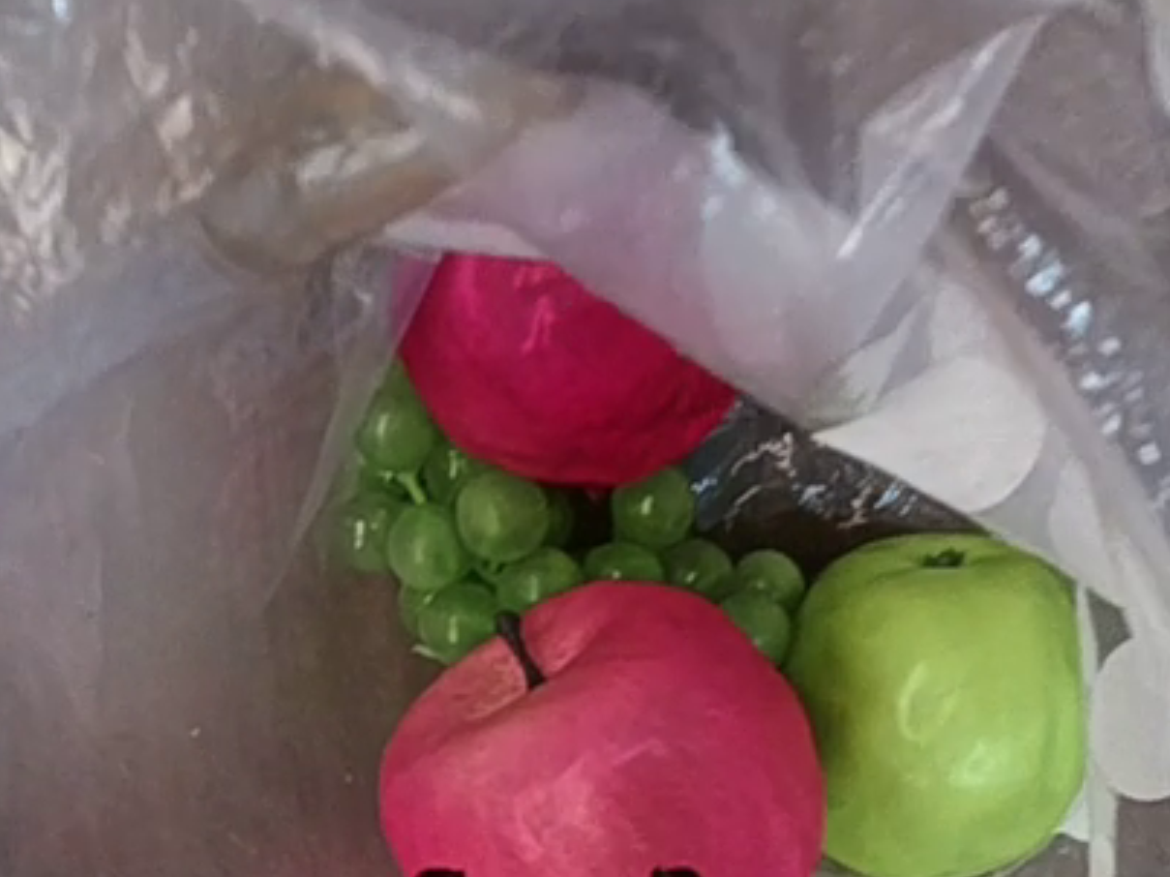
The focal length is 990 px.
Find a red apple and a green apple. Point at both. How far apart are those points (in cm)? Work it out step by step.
Red apple: pixel (541, 378), depth ≈ 17.0 cm
Green apple: pixel (936, 654), depth ≈ 17.8 cm
Difference in the image plane ≈ 9.4 cm
Depth difference = 17.8 - 17.0 = 0.8 cm
Total distance = sqrt(difference in the image plane^2 + depth difference^2) = sqrt(9.4^2 + 0.8^2) = 9.4 cm
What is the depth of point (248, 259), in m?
0.23
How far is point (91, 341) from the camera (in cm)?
23.0
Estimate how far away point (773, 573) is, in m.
0.21
